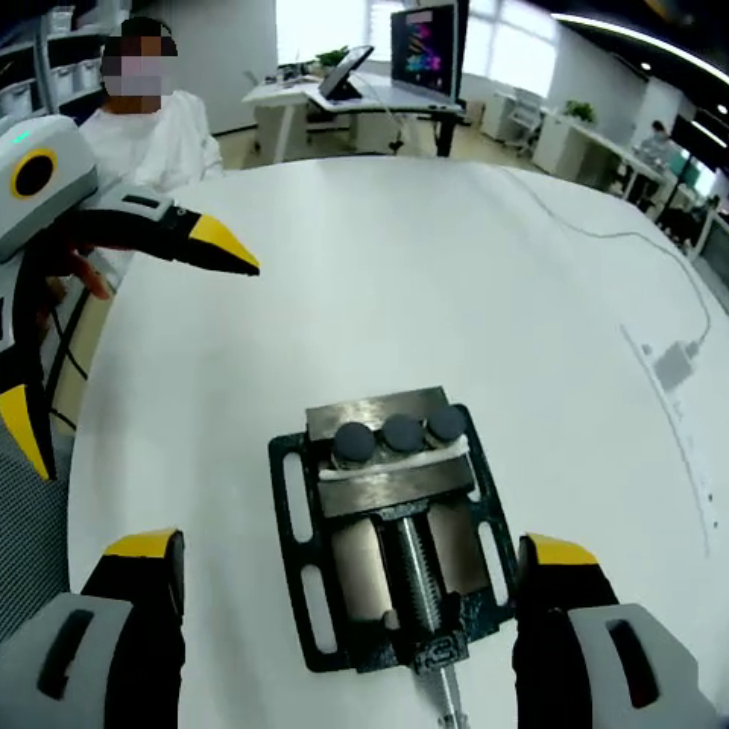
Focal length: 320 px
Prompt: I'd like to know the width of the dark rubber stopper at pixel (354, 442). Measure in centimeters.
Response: 1.9 cm

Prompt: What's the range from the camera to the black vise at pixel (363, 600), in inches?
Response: 5.3 in

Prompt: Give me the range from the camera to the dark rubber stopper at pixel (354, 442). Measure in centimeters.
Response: 13.9 cm

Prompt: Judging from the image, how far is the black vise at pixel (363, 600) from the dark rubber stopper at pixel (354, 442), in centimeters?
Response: 8.2 cm

